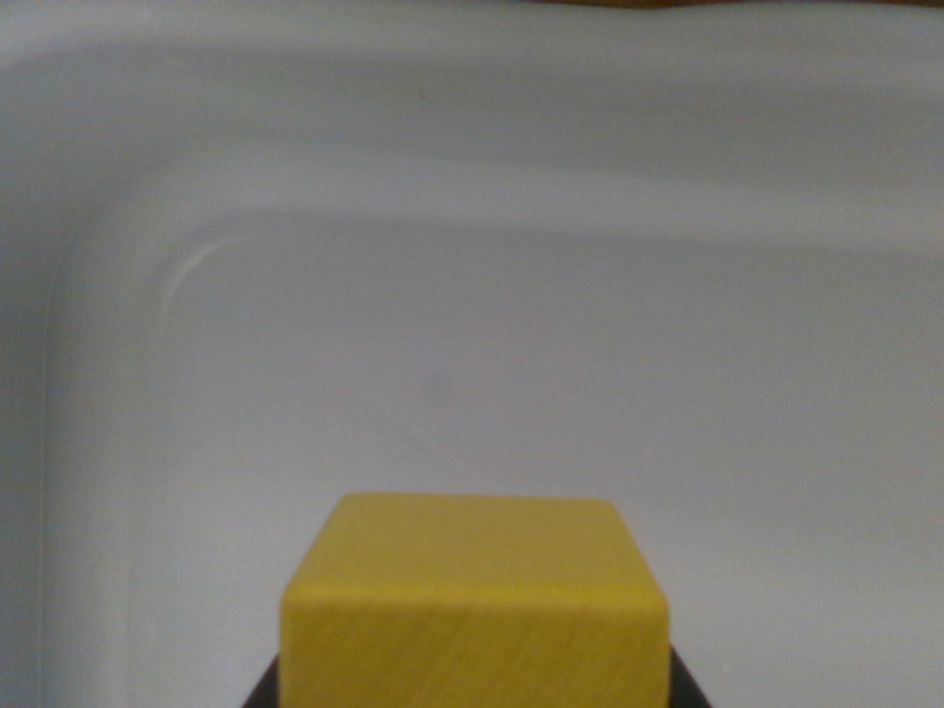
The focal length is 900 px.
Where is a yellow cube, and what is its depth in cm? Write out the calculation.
Pixel: (428, 601)
Opposite edges: (282, 601), (665, 601)
Size in the image = 665 − 282 = 383 px
Actual size ≈ 4.2 cm
Depth = focal length × actual size ÷ size in the image = 900 × 4.2 ÷ 383 = 9.9 cm
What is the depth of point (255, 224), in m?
0.35
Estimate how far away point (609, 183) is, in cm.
34.8
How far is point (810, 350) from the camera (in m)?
0.36
